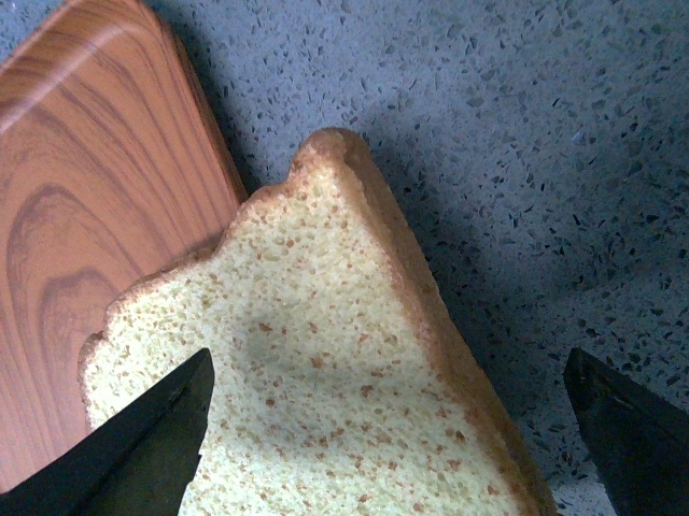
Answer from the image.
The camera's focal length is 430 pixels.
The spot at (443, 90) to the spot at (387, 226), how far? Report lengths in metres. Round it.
0.05 metres
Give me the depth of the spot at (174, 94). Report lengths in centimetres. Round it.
13 centimetres
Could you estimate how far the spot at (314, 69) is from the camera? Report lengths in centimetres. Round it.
12 centimetres
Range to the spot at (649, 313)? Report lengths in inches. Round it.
4 inches
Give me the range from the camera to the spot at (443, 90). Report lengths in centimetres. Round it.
11 centimetres
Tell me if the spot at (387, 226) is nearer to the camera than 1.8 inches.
No
